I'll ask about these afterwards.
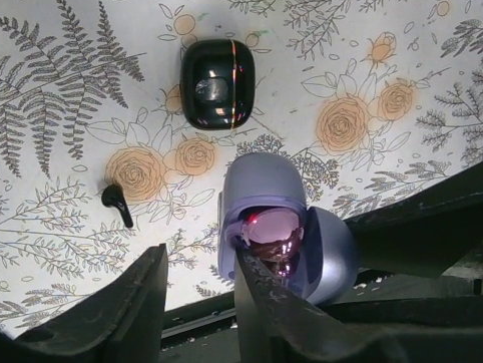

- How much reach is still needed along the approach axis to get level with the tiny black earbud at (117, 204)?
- 9.3 cm
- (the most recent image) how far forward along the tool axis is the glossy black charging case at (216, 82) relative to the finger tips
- 13.1 cm
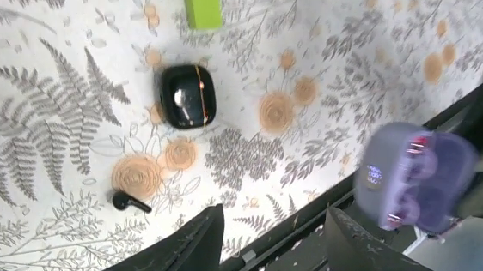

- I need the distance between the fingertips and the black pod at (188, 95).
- 17.8 cm
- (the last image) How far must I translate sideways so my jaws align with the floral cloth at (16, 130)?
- 18.0 cm left
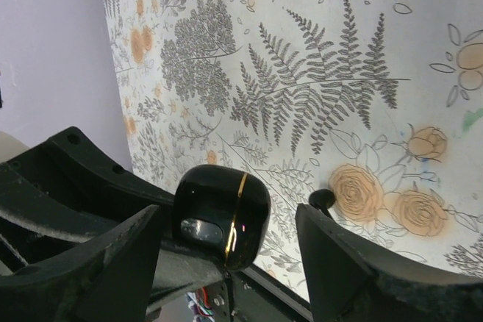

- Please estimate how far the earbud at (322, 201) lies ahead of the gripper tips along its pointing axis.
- 4.3 cm
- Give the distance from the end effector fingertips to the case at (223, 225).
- 1.0 cm
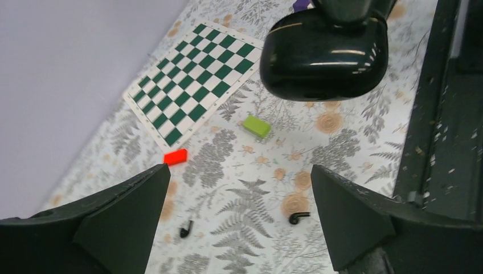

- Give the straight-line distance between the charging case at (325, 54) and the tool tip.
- 8.3 cm
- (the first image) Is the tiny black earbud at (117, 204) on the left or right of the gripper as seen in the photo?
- left
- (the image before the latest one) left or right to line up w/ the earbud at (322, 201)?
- right
